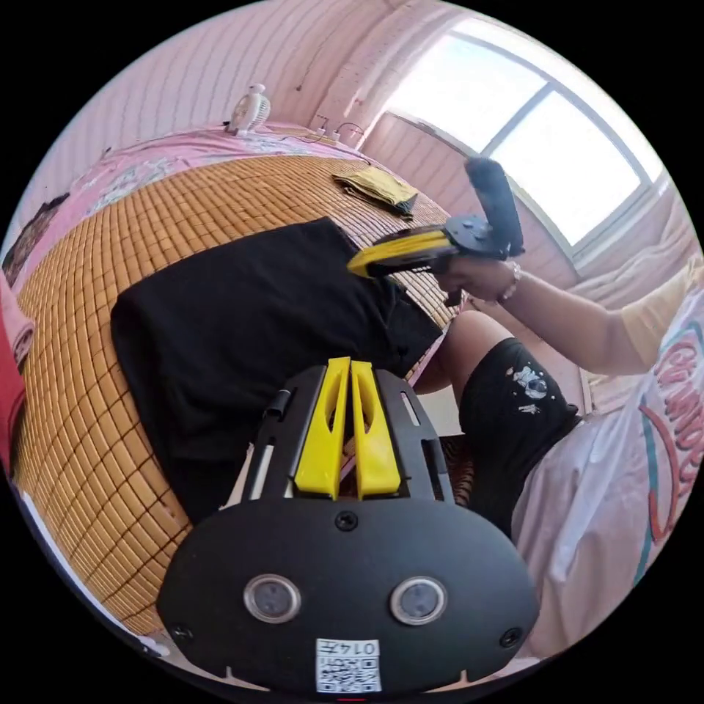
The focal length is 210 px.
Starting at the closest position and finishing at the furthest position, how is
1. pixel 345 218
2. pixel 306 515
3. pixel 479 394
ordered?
pixel 306 515, pixel 479 394, pixel 345 218

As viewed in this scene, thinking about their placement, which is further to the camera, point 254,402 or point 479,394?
point 479,394

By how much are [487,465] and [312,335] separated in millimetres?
318

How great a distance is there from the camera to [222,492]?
14.9cm

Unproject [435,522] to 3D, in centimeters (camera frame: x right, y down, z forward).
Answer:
(2.2, 4.5, 4.4)

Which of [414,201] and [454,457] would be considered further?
[414,201]

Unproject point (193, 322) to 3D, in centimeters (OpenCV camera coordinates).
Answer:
(-18.3, -4.1, 19.1)

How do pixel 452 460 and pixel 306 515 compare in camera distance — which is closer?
pixel 306 515

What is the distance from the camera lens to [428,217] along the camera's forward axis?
63.0cm

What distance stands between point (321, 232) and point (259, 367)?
0.272m

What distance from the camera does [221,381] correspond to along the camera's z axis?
0.609 feet

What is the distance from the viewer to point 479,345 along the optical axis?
34.9 centimetres

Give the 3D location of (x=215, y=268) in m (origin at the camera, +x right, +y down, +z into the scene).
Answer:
(-0.190, -0.123, 0.228)

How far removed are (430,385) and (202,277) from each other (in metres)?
0.532

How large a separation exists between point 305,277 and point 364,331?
11.6 centimetres

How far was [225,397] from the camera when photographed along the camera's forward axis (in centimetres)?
18.2

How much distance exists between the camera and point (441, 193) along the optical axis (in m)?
1.066

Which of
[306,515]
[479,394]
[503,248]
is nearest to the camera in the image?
[306,515]

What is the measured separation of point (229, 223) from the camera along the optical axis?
285 millimetres

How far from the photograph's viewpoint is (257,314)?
0.749 feet

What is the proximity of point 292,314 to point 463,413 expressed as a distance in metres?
0.334

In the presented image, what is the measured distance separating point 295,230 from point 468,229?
278 mm

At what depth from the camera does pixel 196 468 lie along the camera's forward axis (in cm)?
14.6
